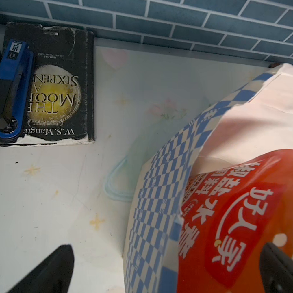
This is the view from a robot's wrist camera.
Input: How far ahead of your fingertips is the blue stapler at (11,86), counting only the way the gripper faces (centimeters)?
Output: 22.4 centimeters.
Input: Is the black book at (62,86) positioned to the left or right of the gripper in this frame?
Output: Left.
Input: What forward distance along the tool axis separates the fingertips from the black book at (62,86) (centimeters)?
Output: 29.0 centimeters.
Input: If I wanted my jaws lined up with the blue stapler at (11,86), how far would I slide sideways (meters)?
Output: Left by 0.226 meters.
